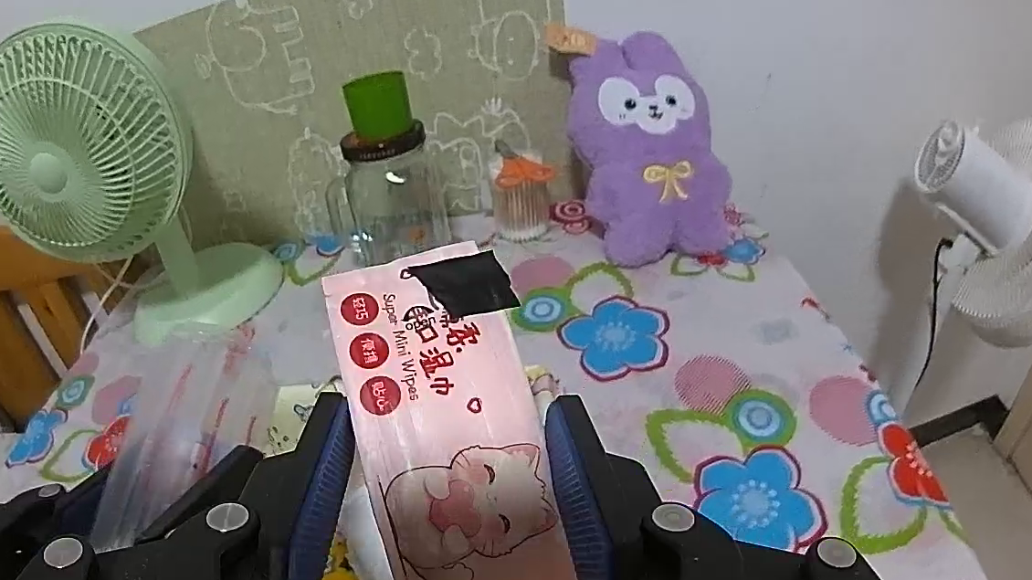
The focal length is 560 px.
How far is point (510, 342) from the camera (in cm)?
12.3
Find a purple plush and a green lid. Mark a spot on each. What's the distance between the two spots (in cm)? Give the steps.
Purple plush: pixel (658, 192), depth ≈ 44.3 cm
Green lid: pixel (379, 105), depth ≈ 42.7 cm
Gap in the image plane ≈ 23.8 cm
Depth gap = 44.3 - 42.7 = 1.6 cm
Straight-line distance = sqrt(gap in the image plane^2 + depth gap^2) = sqrt(23.8^2 + 1.6^2) = 23.9 cm
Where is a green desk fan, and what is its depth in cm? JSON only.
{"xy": [75, 121], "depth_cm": 33.1}
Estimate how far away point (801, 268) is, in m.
0.641
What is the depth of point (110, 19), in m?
0.495
